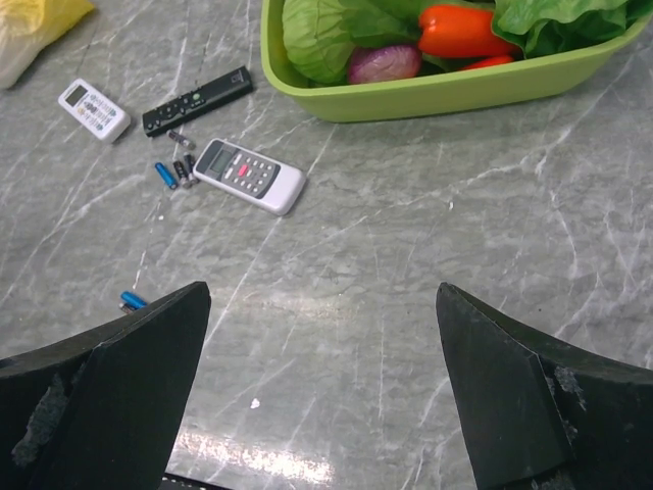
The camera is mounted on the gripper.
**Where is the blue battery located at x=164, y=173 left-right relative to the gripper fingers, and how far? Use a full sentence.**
Lining my fingers up with the blue battery located at x=164, y=173 takes a sideways move of 202 mm left.

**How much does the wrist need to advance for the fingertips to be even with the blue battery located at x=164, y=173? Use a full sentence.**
In the gripper's forward direction, the gap from the tips to the blue battery located at x=164, y=173 measures 292 mm.

